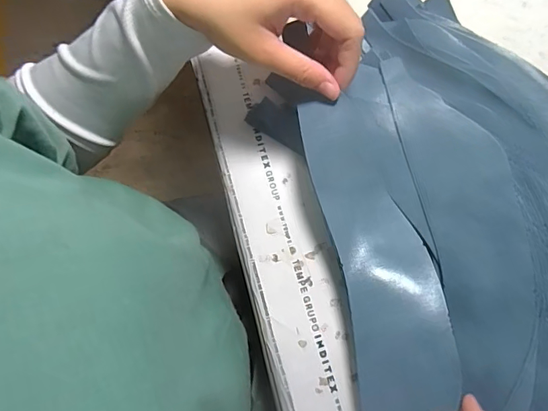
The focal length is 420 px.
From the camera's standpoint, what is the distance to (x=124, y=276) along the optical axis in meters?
0.212

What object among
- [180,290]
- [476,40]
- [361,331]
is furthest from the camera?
[476,40]

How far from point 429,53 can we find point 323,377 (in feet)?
0.818

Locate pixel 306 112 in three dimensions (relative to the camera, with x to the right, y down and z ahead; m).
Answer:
(0.023, -0.062, 0.279)

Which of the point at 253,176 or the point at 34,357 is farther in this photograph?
the point at 253,176

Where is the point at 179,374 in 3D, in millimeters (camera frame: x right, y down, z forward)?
(-44, 81, 223)

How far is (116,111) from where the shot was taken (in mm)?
348

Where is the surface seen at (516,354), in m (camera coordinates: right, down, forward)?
(0.154, 0.095, 0.255)

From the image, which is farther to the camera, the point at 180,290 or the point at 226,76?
the point at 226,76

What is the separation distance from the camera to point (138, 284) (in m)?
0.216

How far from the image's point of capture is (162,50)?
294 millimetres

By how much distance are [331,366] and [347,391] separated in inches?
0.76

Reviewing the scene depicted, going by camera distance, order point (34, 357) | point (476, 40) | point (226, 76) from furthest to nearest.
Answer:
point (226, 76) → point (476, 40) → point (34, 357)

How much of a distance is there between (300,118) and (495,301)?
17.7 centimetres

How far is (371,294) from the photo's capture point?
0.278m

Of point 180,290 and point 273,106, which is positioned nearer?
point 180,290

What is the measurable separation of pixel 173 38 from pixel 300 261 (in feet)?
0.580

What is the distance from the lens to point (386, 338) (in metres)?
0.268

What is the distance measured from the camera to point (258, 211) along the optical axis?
13.01 inches

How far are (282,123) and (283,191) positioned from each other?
0.180 ft

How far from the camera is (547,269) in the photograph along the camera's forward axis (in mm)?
250

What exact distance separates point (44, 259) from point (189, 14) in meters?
0.152

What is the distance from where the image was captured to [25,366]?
174 mm
